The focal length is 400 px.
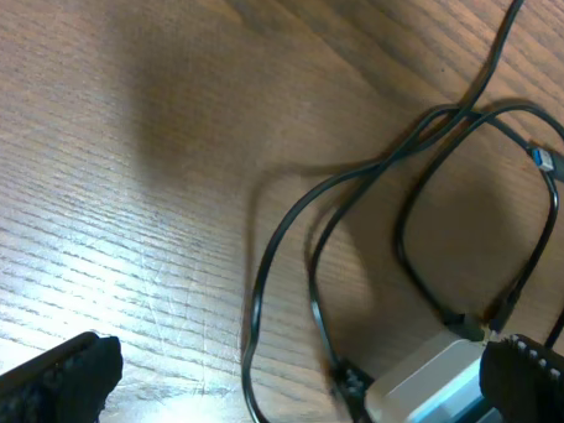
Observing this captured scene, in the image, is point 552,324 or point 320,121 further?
point 552,324

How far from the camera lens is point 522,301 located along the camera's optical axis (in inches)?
10.40

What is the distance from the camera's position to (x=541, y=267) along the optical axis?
0.865 feet

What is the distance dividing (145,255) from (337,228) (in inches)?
3.97

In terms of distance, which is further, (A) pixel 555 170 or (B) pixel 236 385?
(A) pixel 555 170

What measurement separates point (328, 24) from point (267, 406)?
0.212 m

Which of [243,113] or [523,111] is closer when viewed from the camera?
[243,113]

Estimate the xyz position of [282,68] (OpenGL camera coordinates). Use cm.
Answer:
(0.1, 7.2, -20.2)

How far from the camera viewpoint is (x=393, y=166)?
0.225m

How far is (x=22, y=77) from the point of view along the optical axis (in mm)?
177

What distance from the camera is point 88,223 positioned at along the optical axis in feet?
0.631

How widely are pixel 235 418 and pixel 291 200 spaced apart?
0.418 ft

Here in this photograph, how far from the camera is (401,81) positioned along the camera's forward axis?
218 mm

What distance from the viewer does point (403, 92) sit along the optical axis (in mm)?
220

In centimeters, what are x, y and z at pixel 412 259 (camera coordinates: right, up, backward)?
(7.9, -2.9, -23.8)

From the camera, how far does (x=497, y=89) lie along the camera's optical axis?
0.234 meters

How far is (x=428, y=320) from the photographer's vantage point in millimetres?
248

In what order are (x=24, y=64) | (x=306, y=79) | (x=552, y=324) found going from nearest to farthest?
1. (x=24, y=64)
2. (x=306, y=79)
3. (x=552, y=324)

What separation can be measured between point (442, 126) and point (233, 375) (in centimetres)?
18.4

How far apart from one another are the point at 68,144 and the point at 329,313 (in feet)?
0.520

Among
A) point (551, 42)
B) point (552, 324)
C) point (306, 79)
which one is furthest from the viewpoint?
point (552, 324)

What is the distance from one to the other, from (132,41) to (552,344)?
1.069 feet

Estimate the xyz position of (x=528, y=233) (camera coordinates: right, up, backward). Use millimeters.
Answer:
(164, -14, -256)
